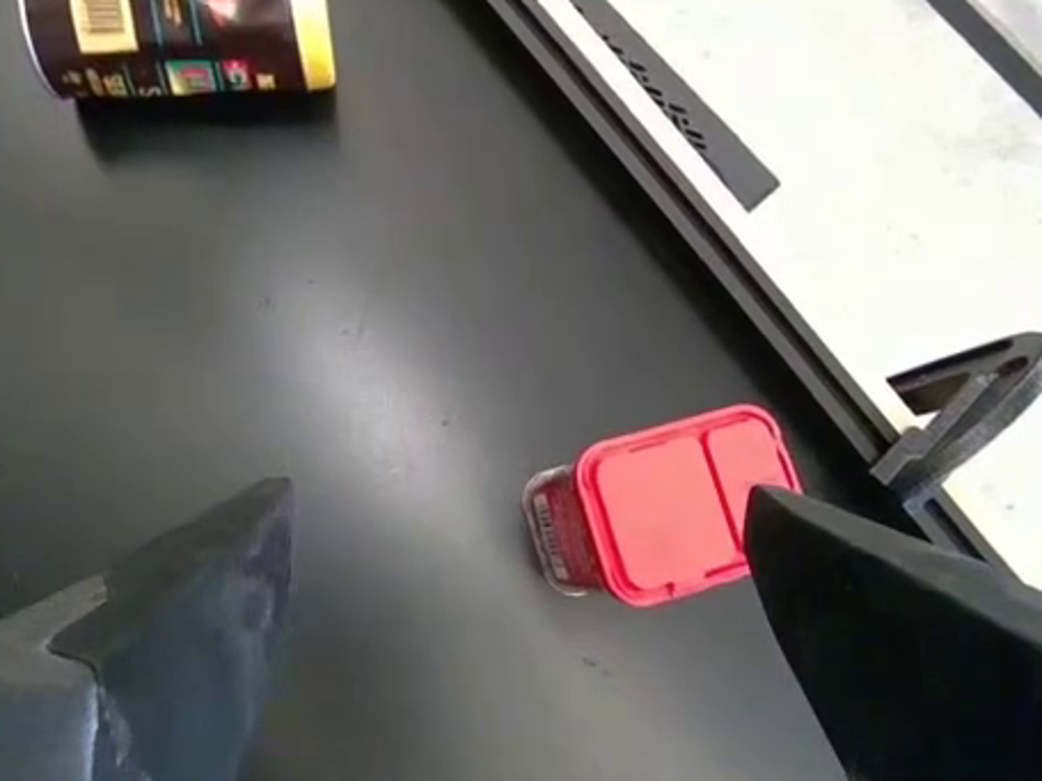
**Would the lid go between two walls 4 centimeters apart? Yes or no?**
no

